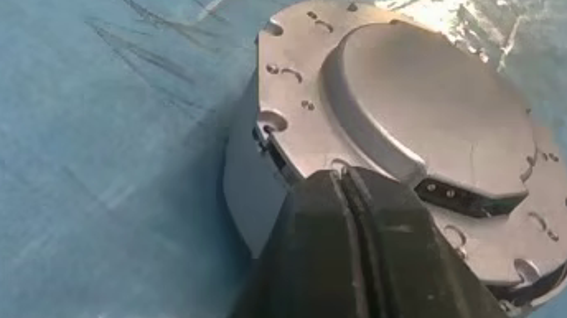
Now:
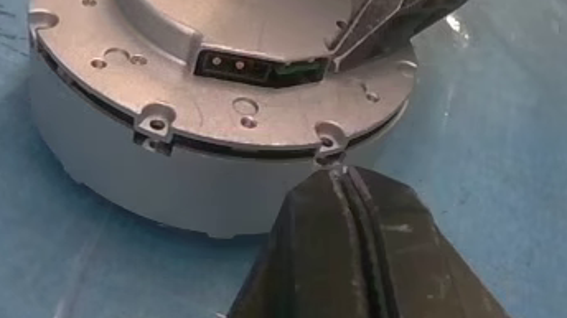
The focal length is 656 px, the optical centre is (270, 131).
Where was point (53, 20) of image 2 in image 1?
[282, 122]
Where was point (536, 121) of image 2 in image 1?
out of view
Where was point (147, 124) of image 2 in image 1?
hidden
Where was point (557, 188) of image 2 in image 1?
out of view
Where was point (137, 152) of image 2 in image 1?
hidden
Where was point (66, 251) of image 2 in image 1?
out of view
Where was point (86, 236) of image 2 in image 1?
out of view
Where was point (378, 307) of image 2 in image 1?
on the gripper
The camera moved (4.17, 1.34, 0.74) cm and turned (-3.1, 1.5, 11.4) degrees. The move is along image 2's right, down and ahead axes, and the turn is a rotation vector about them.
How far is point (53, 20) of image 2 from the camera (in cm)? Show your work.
Same point in image 1: (282, 122)
Lens distortion: small
With the camera's turn undone = (282, 122) rotated by (3.1, -1.5, -11.4) degrees = (259, 86)
Shift in x = 259 - 53 = 206 px
Pixels from centre = 259 - 270 = -11 px
Depth = (focal length * move right - pixels from centre * move ahead) / shift = (656 * 4.17 - (-11) * 0.74) / 206 = (2735.52 - (-8.14)) / 206 = 2743.66 / 206 = 13.3 cm
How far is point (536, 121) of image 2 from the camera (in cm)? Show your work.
Same point in image 1: out of view, so can't triangulate
Depth by eye ≈ 22.4 cm
